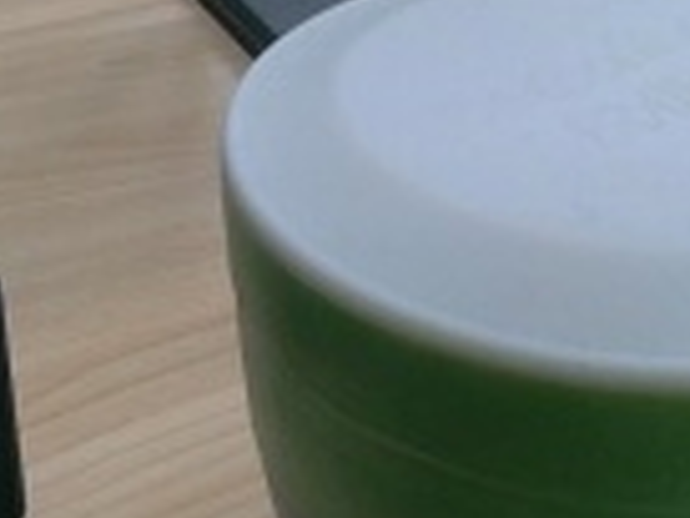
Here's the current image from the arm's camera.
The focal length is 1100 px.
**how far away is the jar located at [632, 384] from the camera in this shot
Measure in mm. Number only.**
79

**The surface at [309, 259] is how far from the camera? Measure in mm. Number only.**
89

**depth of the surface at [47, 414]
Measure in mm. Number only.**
292

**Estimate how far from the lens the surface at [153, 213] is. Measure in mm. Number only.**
371

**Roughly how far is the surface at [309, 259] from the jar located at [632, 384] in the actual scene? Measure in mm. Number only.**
27

